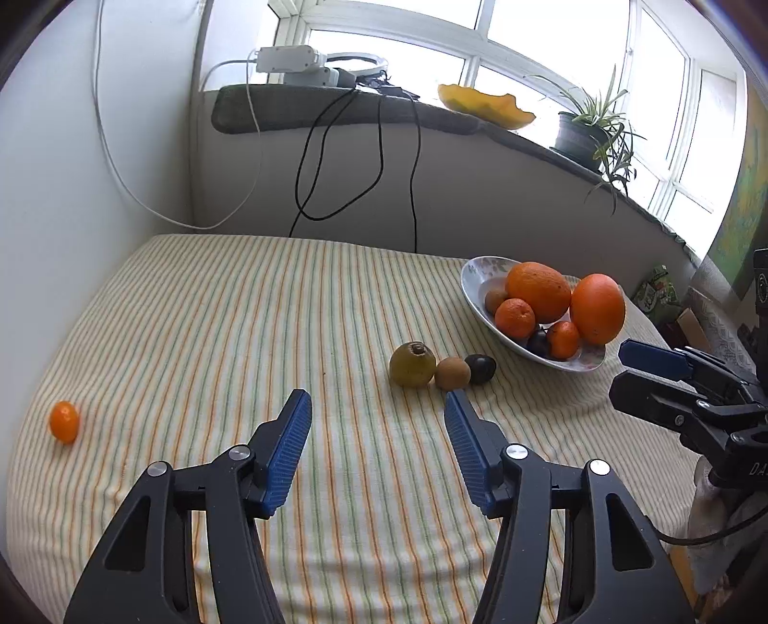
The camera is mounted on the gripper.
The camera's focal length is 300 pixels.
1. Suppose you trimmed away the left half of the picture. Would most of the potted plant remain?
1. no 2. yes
2.
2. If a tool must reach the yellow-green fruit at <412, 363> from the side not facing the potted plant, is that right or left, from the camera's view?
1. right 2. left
2.
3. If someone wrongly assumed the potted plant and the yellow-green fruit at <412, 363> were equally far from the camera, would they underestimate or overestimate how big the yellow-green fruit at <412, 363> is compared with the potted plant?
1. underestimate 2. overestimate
2.
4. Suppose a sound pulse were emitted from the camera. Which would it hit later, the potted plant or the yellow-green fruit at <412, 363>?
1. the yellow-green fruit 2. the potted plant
2.
